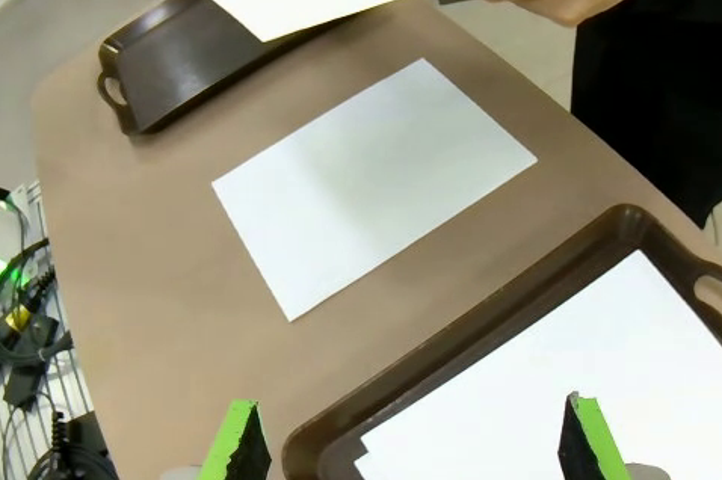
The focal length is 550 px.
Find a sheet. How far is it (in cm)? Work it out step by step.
Location: (325, 206)
Endpoints: (250, 253), (480, 108)
Size in the image = sqrt((480 - 250)^2 + (253 - 108)^2) = 272 px
Physical size: about 29.4 cm
Distance = focal length * physical size / size in the image = 550 * 29.4 / 272 = 59.4 cm
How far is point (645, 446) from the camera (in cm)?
39.3
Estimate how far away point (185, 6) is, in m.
0.783
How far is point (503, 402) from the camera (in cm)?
43.0
